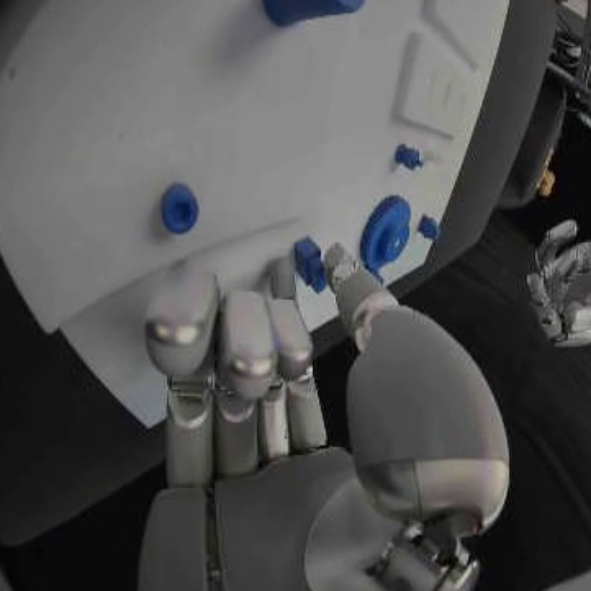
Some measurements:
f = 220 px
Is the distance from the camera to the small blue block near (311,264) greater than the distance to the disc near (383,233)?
no

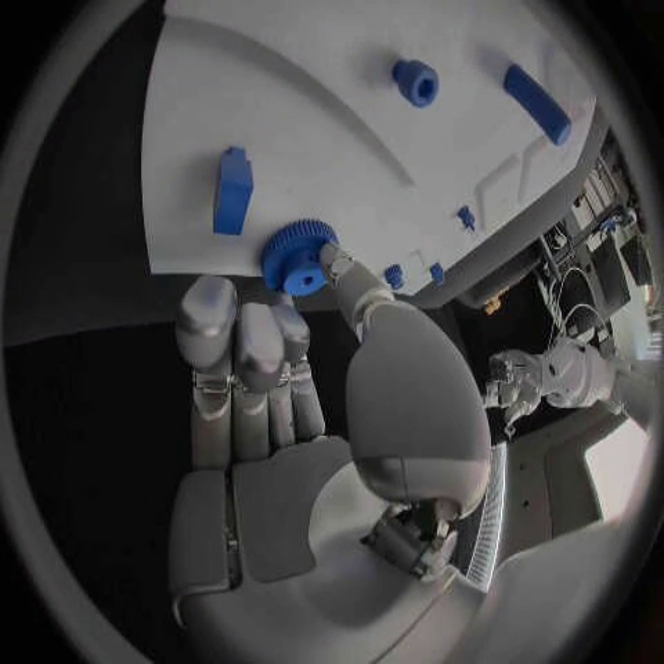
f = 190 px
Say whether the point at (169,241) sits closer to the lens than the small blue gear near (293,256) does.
yes

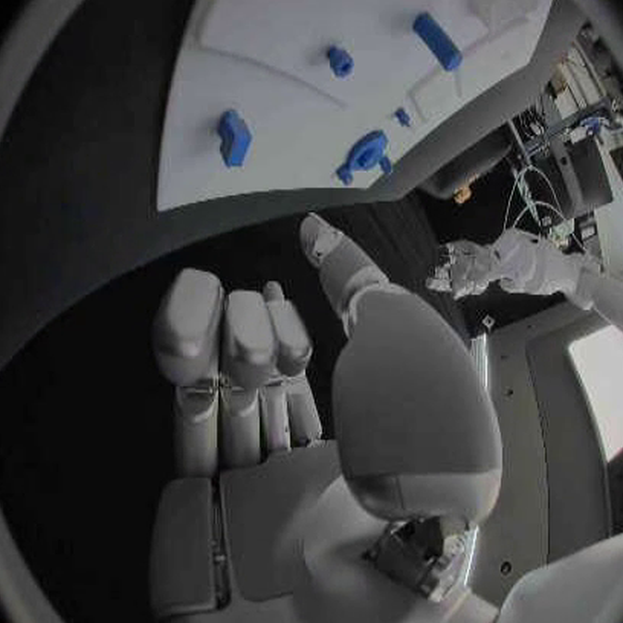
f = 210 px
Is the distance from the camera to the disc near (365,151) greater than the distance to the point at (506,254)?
no

